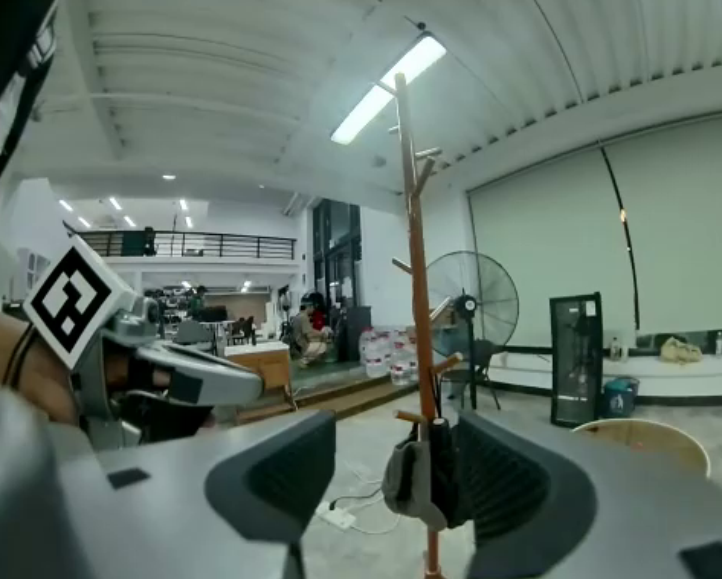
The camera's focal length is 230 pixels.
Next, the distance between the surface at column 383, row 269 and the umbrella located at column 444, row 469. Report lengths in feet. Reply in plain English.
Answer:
About 12.5 ft, straight-line.
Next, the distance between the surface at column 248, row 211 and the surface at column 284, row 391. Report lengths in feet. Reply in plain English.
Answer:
About 23.3 ft, straight-line.
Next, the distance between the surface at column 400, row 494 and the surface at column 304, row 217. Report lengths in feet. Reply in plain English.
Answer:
About 27.1 ft, straight-line.
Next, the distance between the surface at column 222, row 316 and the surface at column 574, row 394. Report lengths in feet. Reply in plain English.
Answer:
About 14.4 ft, straight-line.
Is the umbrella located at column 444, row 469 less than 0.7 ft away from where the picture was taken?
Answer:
nope
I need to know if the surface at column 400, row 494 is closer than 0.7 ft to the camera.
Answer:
nope
